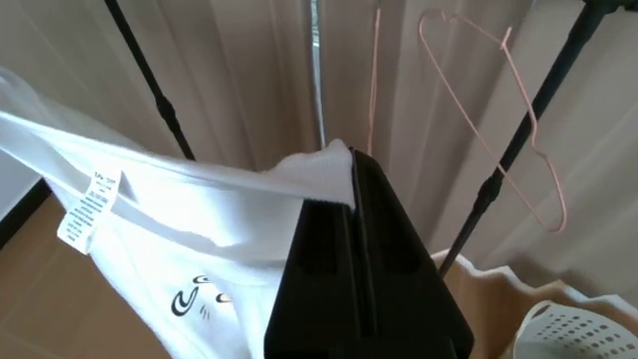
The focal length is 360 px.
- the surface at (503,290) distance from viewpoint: 136.9 cm.
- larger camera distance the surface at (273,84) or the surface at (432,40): The surface at (273,84).
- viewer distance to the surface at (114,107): 134.5 cm.
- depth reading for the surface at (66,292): 145.9 cm.
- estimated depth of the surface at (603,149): 76.4 cm.
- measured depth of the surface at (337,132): 97.1 cm.
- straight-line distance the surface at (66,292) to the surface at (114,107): 78.9 cm.
